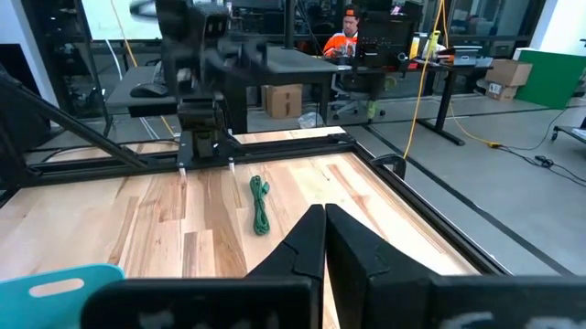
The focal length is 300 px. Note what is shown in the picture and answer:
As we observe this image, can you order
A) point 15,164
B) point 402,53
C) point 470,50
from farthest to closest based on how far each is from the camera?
point 470,50 > point 402,53 > point 15,164

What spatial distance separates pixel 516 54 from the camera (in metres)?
4.265

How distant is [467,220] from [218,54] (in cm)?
194.4

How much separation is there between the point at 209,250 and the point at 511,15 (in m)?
5.637

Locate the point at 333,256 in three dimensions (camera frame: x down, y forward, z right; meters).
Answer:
(0.026, 0.084, 0.010)

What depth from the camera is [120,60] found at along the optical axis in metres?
2.611

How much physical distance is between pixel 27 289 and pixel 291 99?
3.137 metres

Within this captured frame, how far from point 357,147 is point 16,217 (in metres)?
0.692

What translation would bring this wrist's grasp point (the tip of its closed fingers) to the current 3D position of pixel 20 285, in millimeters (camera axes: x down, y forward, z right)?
(103, 183, -288)

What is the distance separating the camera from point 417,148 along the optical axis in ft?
9.257

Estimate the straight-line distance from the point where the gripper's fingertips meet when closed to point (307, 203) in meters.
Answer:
0.454

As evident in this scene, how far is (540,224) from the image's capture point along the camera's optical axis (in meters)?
1.871

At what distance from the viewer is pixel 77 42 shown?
2.859m

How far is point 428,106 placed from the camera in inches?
154.43

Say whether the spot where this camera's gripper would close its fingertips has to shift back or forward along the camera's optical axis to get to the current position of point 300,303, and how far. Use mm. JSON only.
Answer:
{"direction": "back", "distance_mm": 75}

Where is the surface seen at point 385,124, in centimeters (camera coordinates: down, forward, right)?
(-44.5, 335.2, 97.7)

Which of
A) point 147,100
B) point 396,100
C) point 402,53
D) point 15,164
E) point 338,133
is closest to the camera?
point 15,164

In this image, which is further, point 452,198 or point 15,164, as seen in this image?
point 452,198

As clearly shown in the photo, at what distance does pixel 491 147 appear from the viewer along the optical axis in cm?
289.2

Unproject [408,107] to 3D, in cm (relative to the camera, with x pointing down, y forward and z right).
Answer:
(-73.1, 380.5, 141.8)

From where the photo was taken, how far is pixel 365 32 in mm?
2139

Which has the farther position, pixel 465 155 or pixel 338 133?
pixel 465 155

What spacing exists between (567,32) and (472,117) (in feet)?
6.794

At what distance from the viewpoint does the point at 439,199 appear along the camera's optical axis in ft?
6.798

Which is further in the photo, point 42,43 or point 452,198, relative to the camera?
point 42,43

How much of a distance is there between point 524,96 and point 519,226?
10.929 feet

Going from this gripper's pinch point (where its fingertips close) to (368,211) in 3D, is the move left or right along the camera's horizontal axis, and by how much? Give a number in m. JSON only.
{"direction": "right", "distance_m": 0.117}
